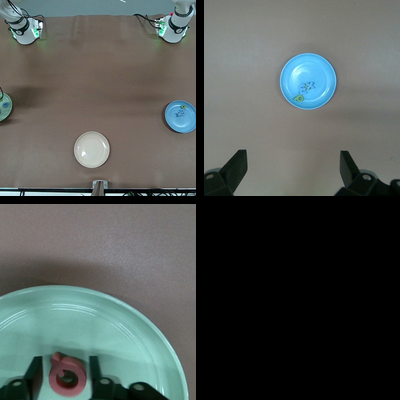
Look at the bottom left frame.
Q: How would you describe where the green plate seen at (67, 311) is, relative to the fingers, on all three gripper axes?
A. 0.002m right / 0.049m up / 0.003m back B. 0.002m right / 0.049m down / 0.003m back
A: A
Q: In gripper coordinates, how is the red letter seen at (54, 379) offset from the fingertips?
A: 0.008m left / 0.002m down / 0.018m back
